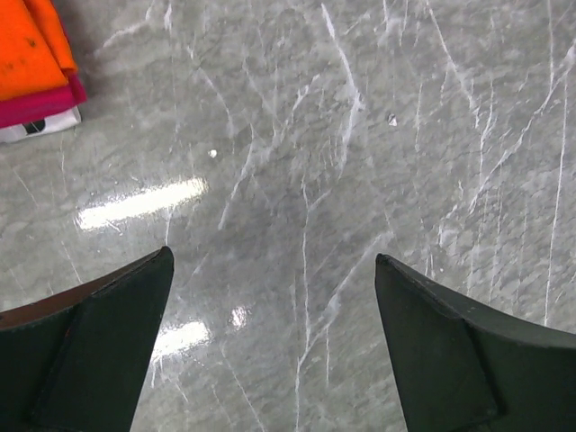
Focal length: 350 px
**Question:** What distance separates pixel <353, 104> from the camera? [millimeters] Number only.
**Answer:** 336

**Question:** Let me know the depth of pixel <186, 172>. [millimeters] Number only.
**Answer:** 305

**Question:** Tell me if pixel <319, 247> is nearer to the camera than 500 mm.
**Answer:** Yes

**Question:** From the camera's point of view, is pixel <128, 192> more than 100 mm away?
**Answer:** Yes

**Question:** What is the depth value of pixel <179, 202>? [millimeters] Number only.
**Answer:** 305

